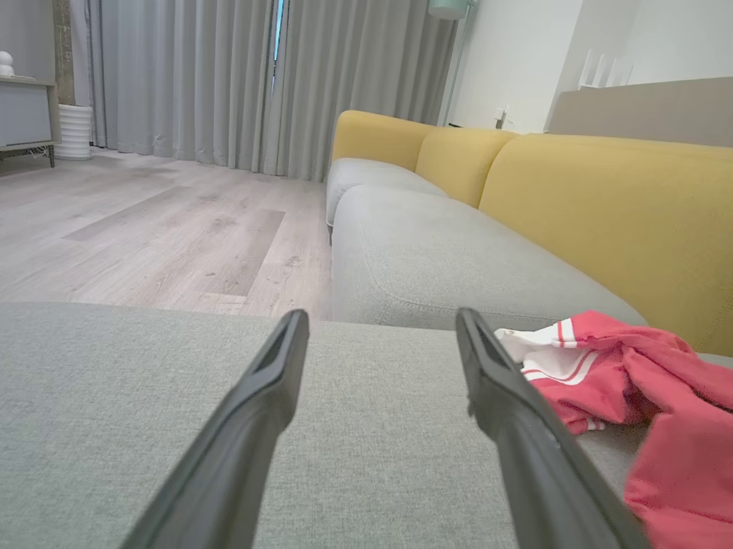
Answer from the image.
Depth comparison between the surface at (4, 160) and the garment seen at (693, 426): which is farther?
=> the surface at (4, 160)
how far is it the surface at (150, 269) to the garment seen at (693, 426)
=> about 1.39 m
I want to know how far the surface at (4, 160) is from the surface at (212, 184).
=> about 1.20 m
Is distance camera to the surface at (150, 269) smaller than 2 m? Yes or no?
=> yes
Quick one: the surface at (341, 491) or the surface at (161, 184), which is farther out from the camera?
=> the surface at (161, 184)
